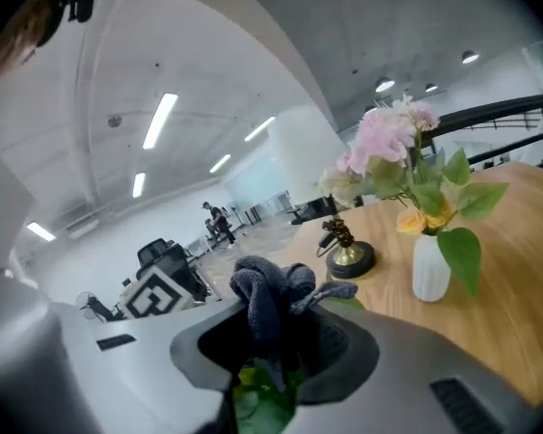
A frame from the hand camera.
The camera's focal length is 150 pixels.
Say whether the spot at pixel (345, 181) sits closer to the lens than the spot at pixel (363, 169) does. Nope
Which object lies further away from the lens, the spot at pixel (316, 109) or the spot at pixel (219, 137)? The spot at pixel (219, 137) lies farther out.
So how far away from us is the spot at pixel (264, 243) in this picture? Depth: 127.0 inches.
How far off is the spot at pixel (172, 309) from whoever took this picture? I'd say 4.4 inches.
